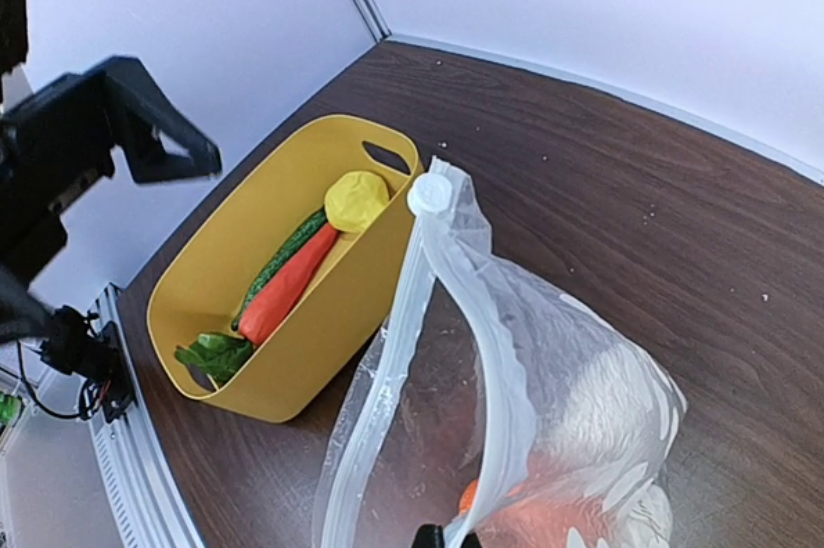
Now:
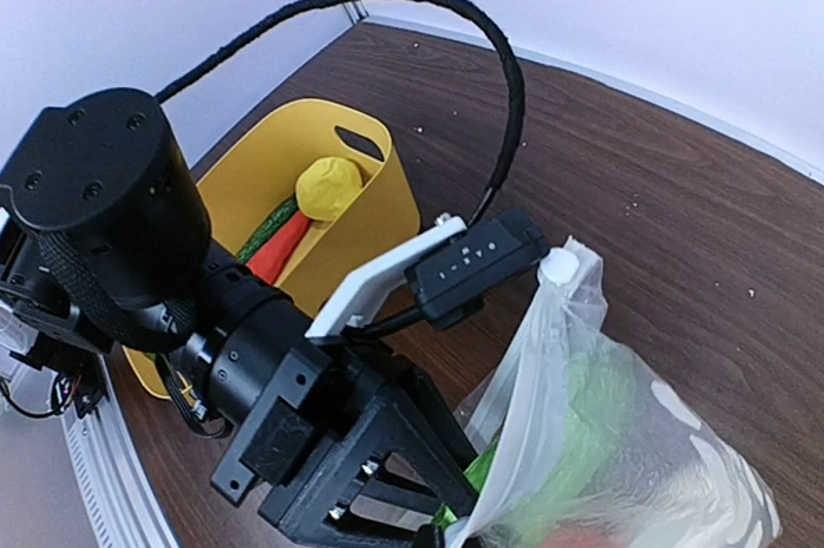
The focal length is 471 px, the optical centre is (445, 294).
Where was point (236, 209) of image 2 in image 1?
[266, 221]
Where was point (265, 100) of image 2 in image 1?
[292, 116]
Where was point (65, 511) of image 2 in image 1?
[91, 512]
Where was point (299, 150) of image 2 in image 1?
[328, 164]
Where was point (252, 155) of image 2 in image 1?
[282, 169]
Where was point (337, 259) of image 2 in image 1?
[366, 267]
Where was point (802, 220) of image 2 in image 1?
[814, 226]
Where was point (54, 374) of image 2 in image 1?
[83, 380]
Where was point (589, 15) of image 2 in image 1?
[605, 32]
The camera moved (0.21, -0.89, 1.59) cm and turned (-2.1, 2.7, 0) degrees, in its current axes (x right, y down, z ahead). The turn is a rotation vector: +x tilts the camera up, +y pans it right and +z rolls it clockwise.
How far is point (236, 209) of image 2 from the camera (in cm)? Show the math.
Same point in image 1: (266, 221)
Lens distortion: too large to triangulate
Estimated depth ~ 49.4 cm
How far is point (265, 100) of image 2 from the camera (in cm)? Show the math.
Same point in image 1: (292, 116)
Lens distortion: too large to triangulate
Estimated depth ~ 73.0 cm
